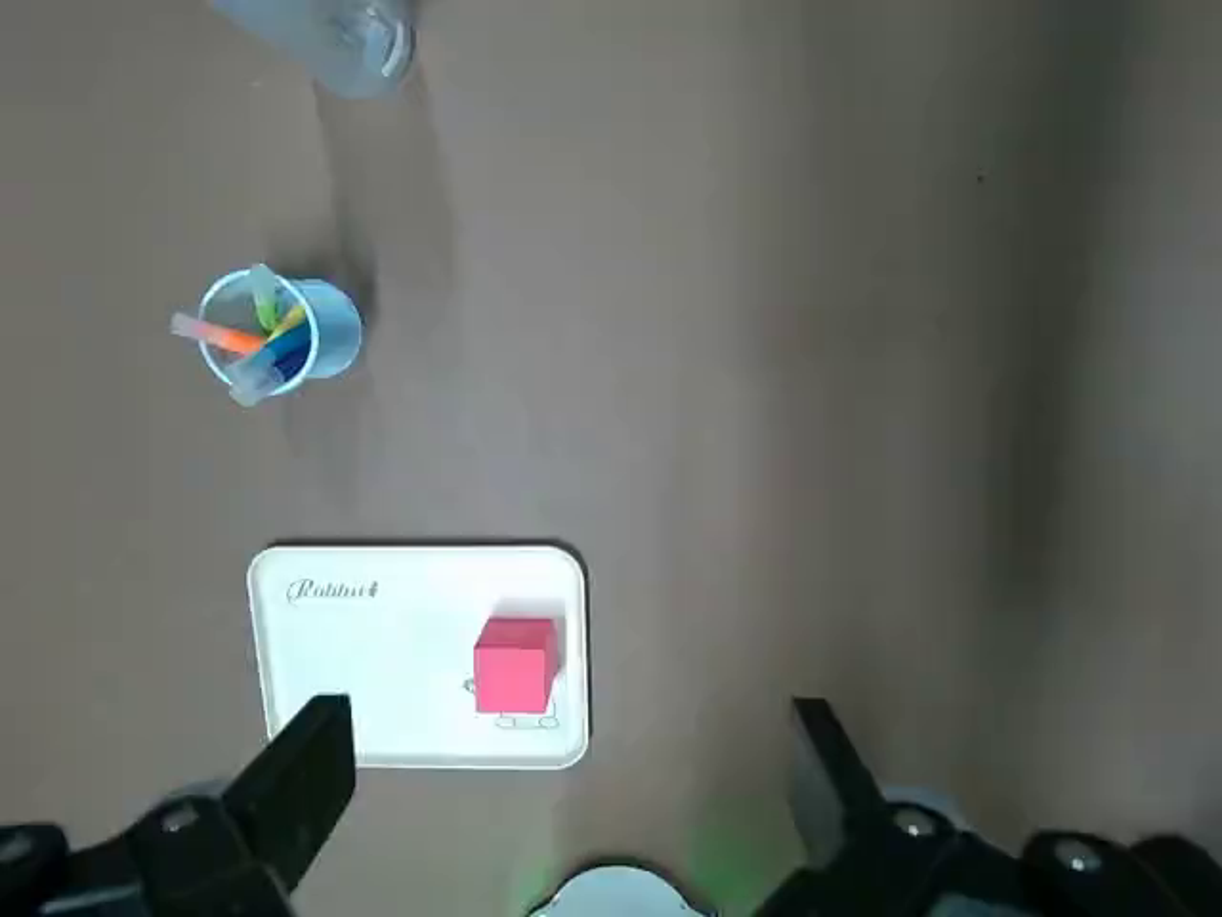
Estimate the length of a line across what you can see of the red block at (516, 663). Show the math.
Physical size ≈ 8.0 cm
Edge pixels: (516, 619), (516, 713)
Size in pixels = 713 - 619 = 94 px
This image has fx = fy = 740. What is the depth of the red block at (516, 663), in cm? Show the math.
Distance = focal length * physical size / size in pixels = 740 * 8.0 / 94 = 63.0 cm
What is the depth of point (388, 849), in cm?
73.4
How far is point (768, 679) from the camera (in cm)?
68.0
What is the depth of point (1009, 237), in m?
0.59
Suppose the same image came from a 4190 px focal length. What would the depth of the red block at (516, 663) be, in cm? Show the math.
Distance = focal length * physical size / size in pixels = 4190 * 8.0 / 94 = 356.6 cm
